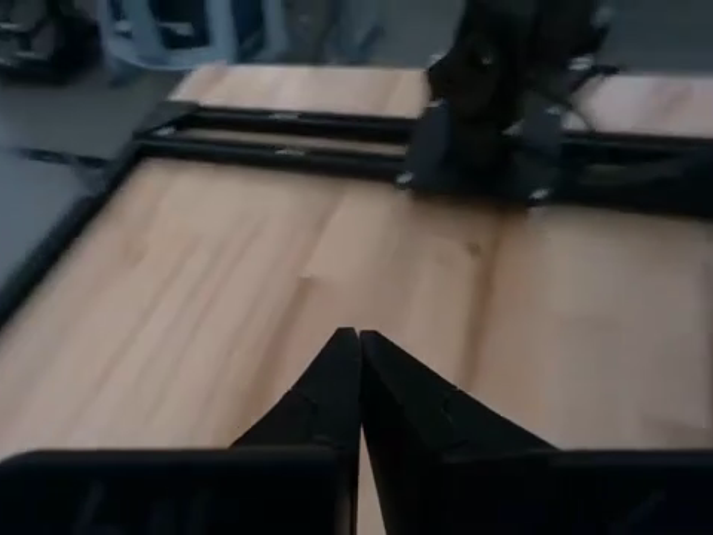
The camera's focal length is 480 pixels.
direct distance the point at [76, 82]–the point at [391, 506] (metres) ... 3.070
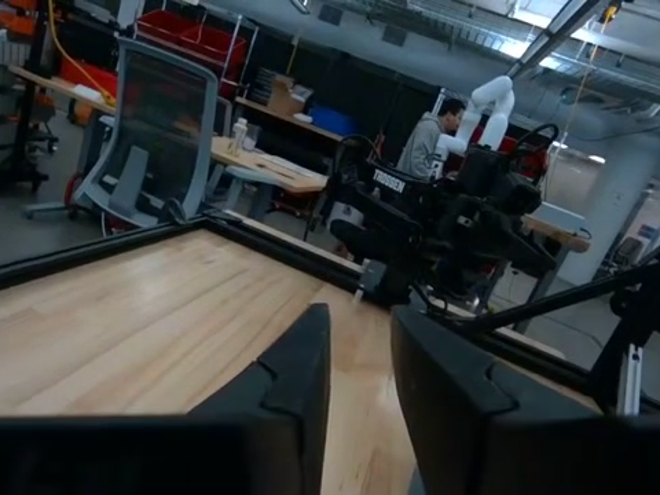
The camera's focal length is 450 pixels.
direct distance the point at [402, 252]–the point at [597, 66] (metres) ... 4.848
